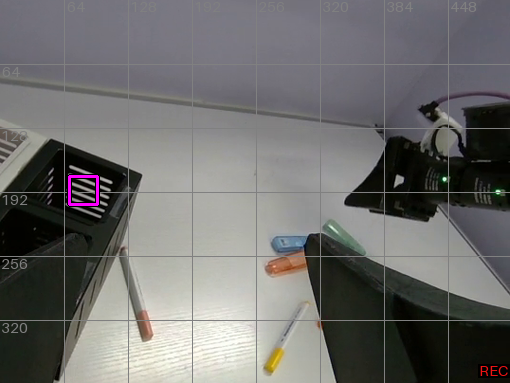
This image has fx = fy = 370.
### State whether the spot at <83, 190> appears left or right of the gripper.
left

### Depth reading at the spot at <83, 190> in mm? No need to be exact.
422

